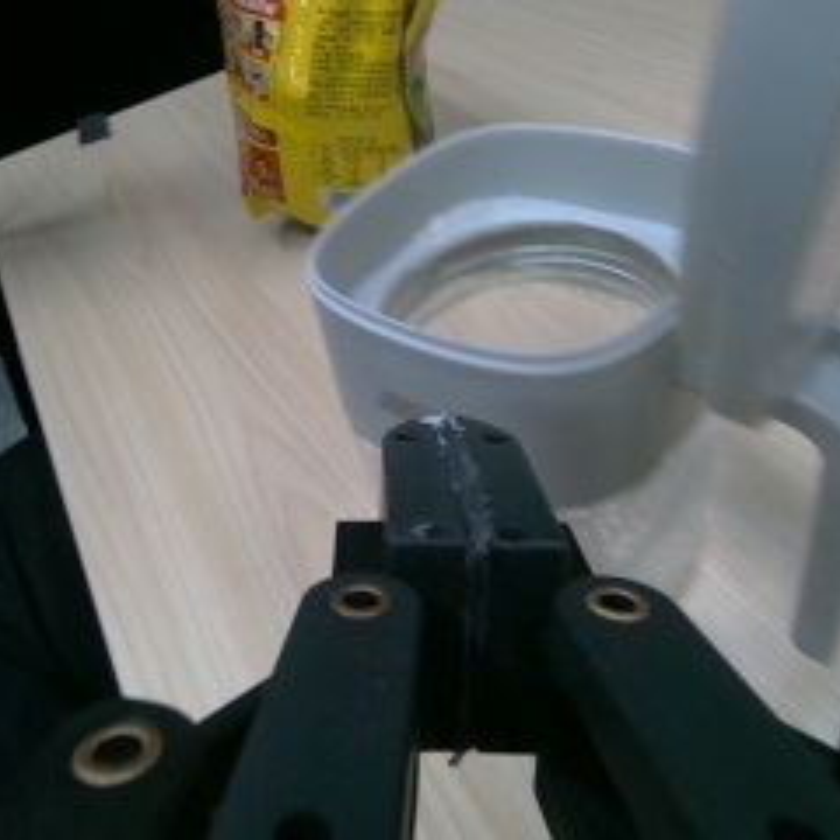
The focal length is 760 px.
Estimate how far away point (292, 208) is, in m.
0.343
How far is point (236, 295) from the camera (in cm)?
34.2
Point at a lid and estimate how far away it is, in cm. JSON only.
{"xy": [799, 211], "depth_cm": 7.2}
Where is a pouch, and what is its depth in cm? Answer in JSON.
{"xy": [327, 89], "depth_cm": 30.0}
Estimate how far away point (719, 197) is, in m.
0.075
